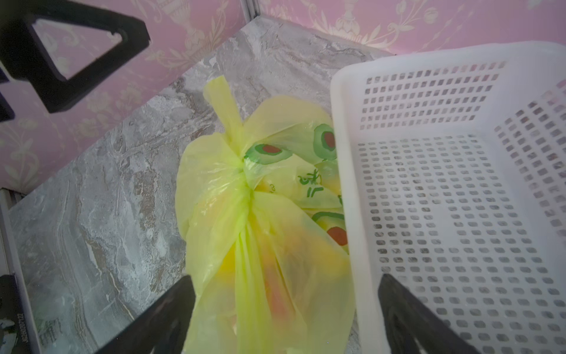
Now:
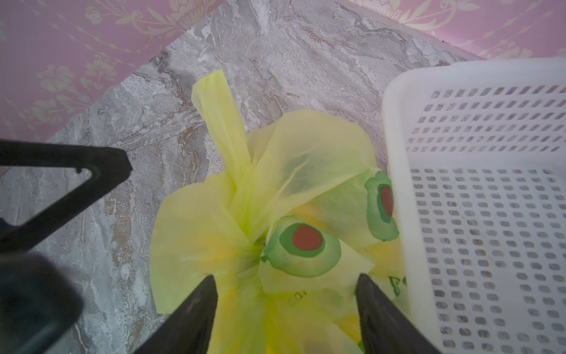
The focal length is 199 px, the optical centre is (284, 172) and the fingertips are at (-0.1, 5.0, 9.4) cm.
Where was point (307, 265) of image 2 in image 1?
[270, 158]
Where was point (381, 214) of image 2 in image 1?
[323, 144]
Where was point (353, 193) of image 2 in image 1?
[305, 132]
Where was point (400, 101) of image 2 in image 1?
[341, 86]
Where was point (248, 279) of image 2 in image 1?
[240, 178]
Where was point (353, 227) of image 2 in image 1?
[304, 150]
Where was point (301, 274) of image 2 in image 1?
[266, 163]
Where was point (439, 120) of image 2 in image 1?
[378, 100]
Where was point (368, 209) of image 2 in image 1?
[314, 141]
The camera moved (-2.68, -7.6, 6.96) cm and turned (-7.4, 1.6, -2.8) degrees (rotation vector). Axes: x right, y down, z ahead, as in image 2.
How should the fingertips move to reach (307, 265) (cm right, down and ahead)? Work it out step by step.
Same point in image 1: (270, 158)
Lens distortion: small
Corrected for the turn = (270, 158) rotated by (7.4, -1.6, 2.8) degrees = (265, 131)
Disparity in y = 131 - 265 = -134 px
Pixels from centre = 131 - 172 = -41 px
Depth = (focal length × move down - pixels from centre × move ahead) / disparity = (199 × (-7.6) - (-41) × 6.96) / (-134) = (-1512.4 - (-285.36)) / (-134) = -1227.04 / (-134) = 9.2 cm
Right of the camera ≈ 1.0 cm
Down from the camera ≈ 4.0 cm
Offset = (right, down, depth) - fingertips = (1.0, 4.0, 9.2) - (-0.1, 5.0, 9.4) = (1.1, -1.0, -0.2) cm
Between the fingers? maybe
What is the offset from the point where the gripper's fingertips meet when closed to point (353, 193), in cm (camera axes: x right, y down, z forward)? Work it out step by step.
Same point in image 1: (305, 132)
Lens distortion: small
Corrected for the turn = (305, 132) rotated by (7.4, -1.6, 2.8) degrees = (303, 106)
Disparity in y = 106 - 193 = -87 px
Pixels from centre = 106 - 172 = -66 px
Depth = (focal length × move down - pixels from centre × move ahead) / disparity = (199 × (-7.6) - (-66) × 6.96) / (-87) = (-1512.4 - (-459.36)) / (-87) = -1053.04 / (-87) = 12.1 cm
Right of the camera = (x - centre x) × depth / focal length = (353 - 284) × 12.1 / 199 = 4.2 cm
Down from the camera = (y - centre y) × depth / focal length = (193 - 172) × 12.1 / 199 = 1.3 cm
Offset = (right, down, depth) - fingertips = (4.2, 1.3, 12.1) - (-0.1, 5.0, 9.4) = (4.3, -3.7, 2.7) cm
Between the fingers? no
